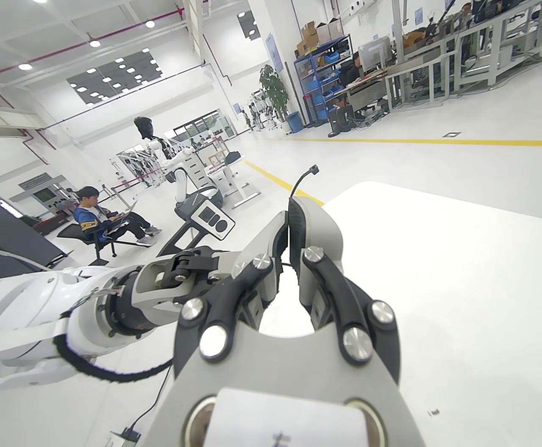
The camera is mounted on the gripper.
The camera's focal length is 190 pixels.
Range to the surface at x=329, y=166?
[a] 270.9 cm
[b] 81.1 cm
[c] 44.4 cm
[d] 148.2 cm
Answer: a
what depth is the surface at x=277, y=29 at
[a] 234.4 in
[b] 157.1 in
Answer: b
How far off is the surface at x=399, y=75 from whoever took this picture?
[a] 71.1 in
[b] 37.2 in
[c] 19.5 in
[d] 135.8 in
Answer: d
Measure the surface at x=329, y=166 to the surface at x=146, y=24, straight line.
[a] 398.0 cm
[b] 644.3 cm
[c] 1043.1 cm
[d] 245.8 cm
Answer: b
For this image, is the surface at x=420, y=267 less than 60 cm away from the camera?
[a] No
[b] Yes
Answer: b
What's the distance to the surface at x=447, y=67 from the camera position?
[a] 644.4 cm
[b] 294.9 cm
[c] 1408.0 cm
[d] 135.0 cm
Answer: b
